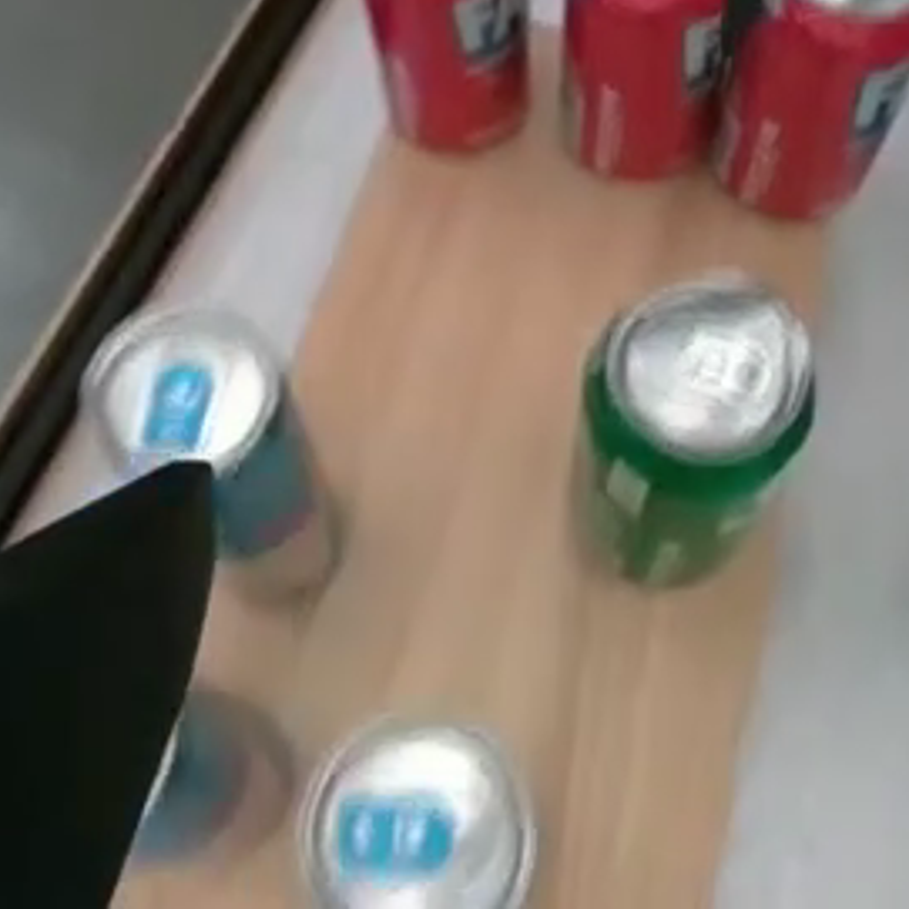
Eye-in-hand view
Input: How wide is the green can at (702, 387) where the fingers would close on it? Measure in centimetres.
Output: 5.9 centimetres
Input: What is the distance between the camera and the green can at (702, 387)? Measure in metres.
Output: 0.286 metres
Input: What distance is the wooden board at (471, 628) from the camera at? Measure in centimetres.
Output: 37.8 centimetres
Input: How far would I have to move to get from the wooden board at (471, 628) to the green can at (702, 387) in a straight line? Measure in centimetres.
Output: 14.2 centimetres
